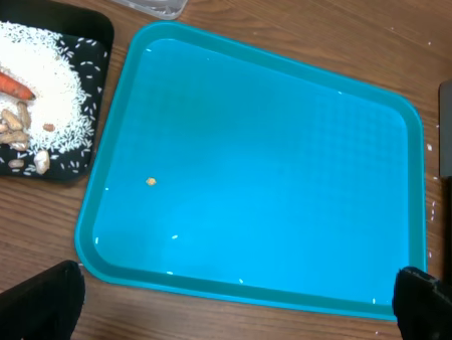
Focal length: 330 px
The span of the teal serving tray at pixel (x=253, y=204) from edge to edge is 41 centimeters.
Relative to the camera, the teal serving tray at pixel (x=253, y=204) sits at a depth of 38 centimeters.
